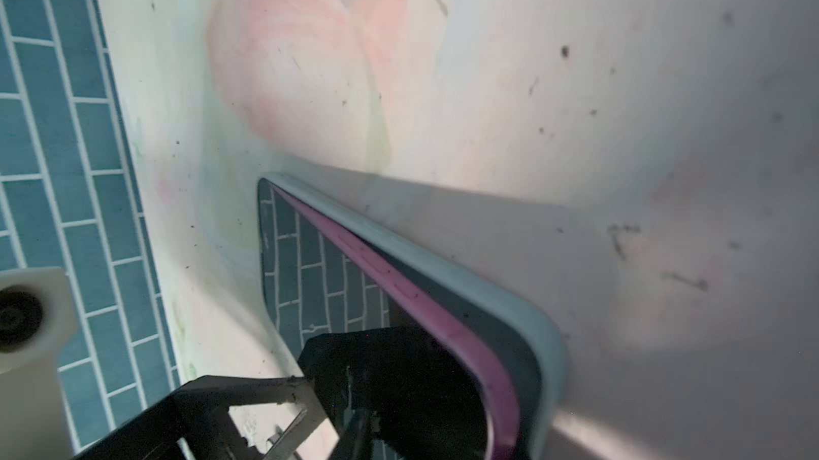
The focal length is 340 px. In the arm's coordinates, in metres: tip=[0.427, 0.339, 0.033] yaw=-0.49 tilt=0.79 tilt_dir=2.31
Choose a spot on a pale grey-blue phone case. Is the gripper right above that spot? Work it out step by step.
Pale grey-blue phone case: pixel (534, 333)
Where the gripper would land: (419, 426)
Error right in the picture ≈ 0.024 m
Error up in the picture ≈ 0.030 m
Picture right, in the arm's axes = (cos(yaw), sin(yaw)) = (cos(-0.49), sin(-0.49)) = (0.882, -0.471)
Picture up, in the arm's axes = (-sin(yaw), cos(yaw)) = (0.471, 0.882)
Move = error right × picture right + error up × picture up = 0.024 × (0.882, -0.471) + 0.030 × (0.471, 0.882) = (0.035, 0.015) m
Goal = tip + move = (0.427, 0.339) + (0.035, 0.015) = (0.462, 0.354) m
Distance to move = √(0.035² + 0.015²) = 0.038 m
Lined up (within 0.02 m)? 0.038 ≥ 0.02, so no
